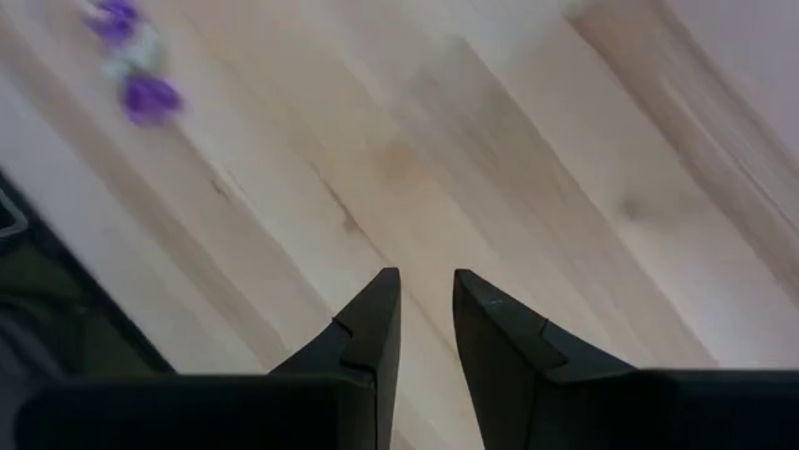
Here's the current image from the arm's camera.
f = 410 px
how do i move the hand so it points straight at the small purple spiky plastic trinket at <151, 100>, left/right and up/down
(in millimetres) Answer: Jog 135 millimeters to the left and 42 millimeters up.
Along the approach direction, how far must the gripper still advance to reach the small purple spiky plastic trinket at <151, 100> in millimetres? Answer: Roughly 116 millimeters.
